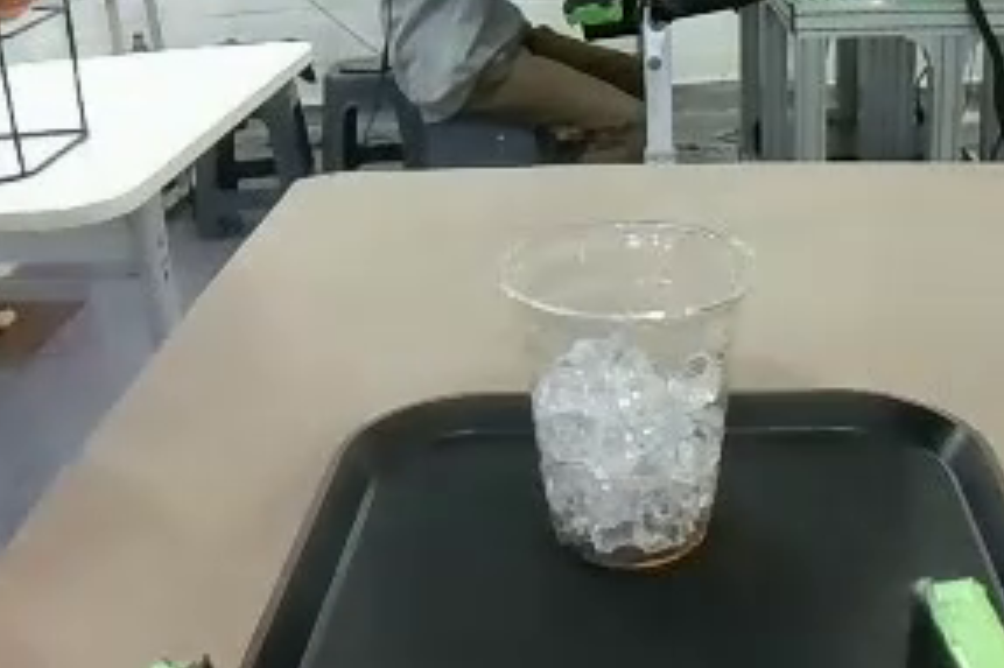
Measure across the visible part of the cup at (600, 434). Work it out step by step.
True span ≈ 12.4 cm
Edge pixels: (582, 555), (633, 223)
Span in the image = √((633 − 582)² + (555 − 223)²) = 336 px
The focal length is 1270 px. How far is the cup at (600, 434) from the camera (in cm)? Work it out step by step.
Distance = focal length × true span / span in the image = 1270 × 12.4 / 336 = 46.9 cm
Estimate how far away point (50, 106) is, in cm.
111.6
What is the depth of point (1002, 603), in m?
0.413
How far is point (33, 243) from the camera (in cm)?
89.2
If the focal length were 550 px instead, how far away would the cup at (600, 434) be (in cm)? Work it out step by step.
Distance = focal length × true span / span in the image = 550 × 12.4 / 336 = 20.3 cm
